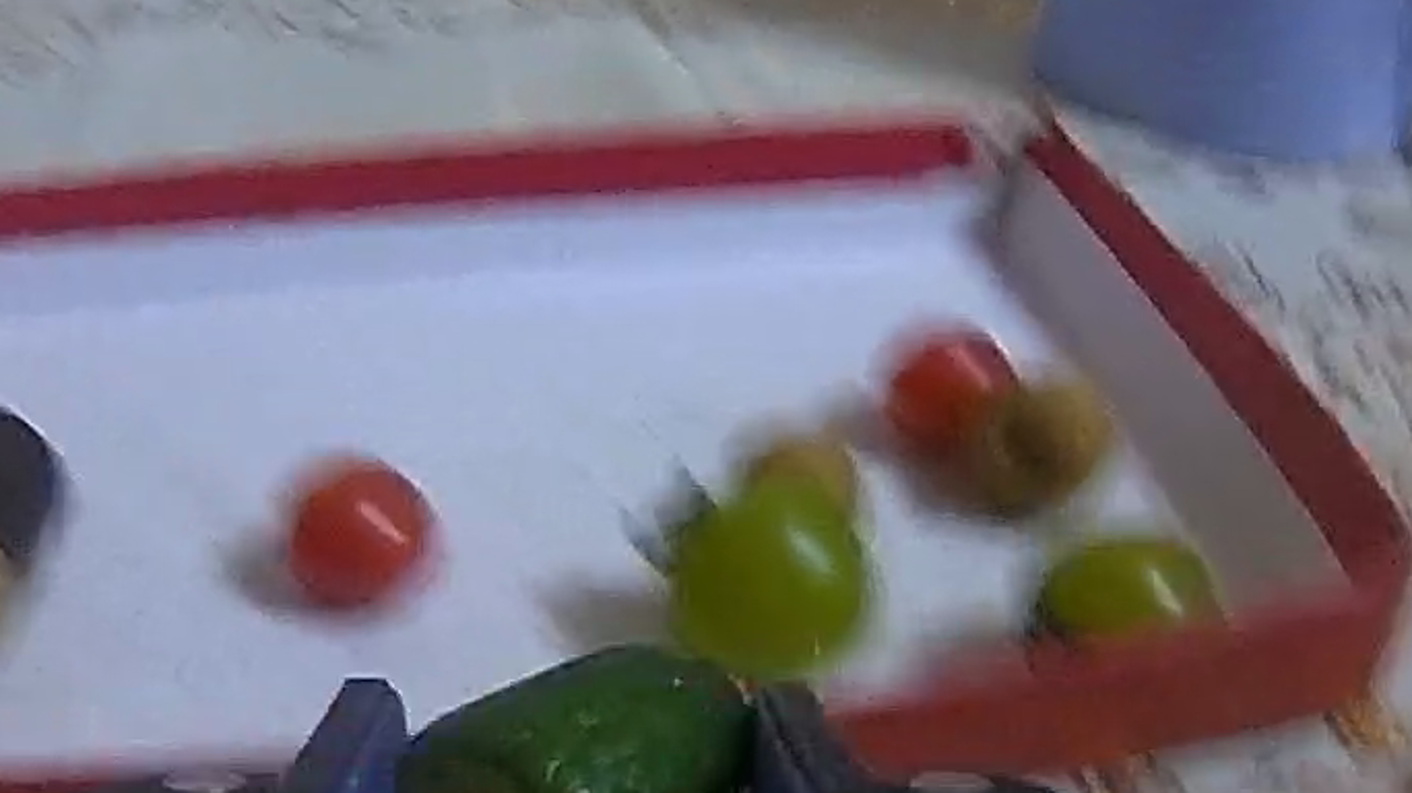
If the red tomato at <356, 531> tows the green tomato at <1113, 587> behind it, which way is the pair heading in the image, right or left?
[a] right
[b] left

b

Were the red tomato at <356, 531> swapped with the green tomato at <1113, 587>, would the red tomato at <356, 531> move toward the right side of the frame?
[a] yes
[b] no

a

